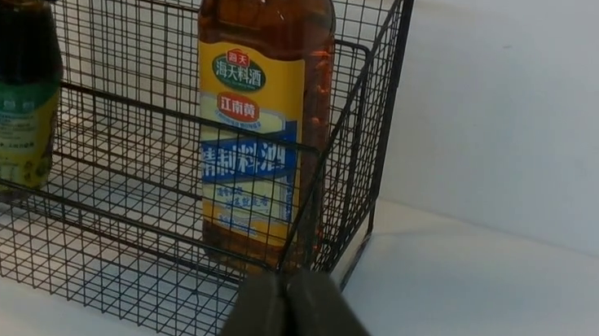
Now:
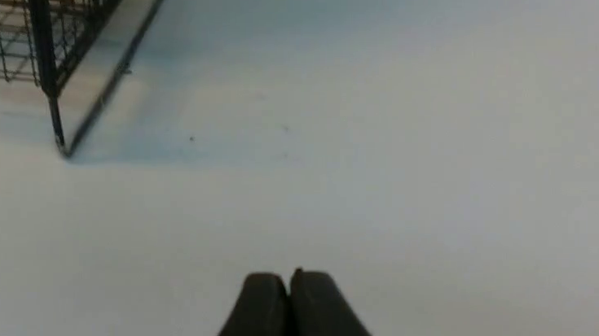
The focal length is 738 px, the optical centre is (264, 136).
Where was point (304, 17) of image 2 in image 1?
[471, 309]
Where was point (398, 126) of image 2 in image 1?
out of view
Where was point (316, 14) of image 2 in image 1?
[482, 307]
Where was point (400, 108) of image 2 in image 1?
out of view
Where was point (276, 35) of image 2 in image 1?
[445, 324]
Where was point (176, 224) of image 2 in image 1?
out of view
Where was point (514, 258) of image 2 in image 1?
out of view
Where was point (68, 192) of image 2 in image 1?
out of view
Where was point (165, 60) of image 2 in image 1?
hidden
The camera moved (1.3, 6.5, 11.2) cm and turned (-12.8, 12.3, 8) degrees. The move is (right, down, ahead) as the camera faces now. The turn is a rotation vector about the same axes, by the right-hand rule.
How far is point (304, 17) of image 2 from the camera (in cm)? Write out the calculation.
Match in image 1: (471, 309)
Lens distortion: small
With the camera's turn undone = (471, 309) rotated by (12.8, -12.3, -8) degrees = (314, 120)
Disparity in y = 120 - 17 = 103 px
Pixels from centre = 120 - 136 = -16 px
Depth = (focal length * move down - pixels from centre * move ahead) / disparity = (738 * 6.5 - (-16) * 11.2) / 103 = (4797 - (-179.2)) / 103 = 4976.2 / 103 = 48.3 cm
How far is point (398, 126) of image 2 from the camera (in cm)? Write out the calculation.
Match in image 1: out of view, so can't triangulate
Depth by eye ~ 39.6 cm
